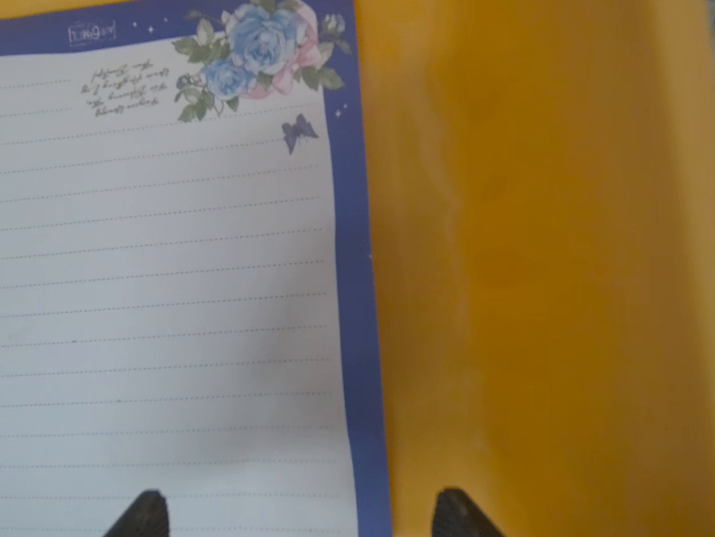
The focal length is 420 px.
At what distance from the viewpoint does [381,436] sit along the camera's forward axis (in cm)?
12.3

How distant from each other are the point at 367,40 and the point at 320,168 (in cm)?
4.0

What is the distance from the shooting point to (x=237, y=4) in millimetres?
130

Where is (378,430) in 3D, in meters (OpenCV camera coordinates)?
(0.005, 0.043, 0.123)

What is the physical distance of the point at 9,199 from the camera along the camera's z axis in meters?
0.124

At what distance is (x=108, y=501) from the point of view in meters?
0.119

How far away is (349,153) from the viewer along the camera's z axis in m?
0.128

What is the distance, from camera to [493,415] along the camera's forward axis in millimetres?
125

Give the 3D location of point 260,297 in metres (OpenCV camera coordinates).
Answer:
(-0.030, 0.008, 0.125)

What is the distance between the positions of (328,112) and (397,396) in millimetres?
81

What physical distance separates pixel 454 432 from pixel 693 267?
7.5 centimetres

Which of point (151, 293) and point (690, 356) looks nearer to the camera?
point (690, 356)

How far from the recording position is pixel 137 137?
0.127m

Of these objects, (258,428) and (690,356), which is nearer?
(690,356)

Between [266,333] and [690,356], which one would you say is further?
[266,333]

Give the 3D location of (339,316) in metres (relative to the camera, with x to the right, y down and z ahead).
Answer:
(-0.006, 0.013, 0.125)

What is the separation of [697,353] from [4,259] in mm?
173

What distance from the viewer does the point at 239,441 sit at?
12.2 cm

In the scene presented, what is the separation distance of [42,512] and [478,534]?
129mm

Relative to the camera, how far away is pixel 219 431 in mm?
122

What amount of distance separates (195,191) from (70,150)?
1.77 inches
